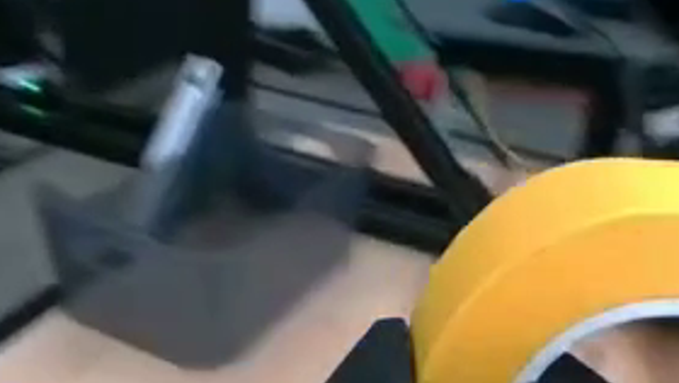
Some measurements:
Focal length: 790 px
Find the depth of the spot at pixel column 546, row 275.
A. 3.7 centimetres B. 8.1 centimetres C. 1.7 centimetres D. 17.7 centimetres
B.

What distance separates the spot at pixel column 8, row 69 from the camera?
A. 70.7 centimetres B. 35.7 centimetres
A.

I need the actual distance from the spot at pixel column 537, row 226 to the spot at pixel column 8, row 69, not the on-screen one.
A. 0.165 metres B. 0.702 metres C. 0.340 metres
B.

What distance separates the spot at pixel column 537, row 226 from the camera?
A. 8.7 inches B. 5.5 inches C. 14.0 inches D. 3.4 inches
D.

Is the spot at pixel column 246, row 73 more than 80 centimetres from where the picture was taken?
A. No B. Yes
A.

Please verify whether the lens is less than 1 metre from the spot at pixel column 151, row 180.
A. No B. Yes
B.

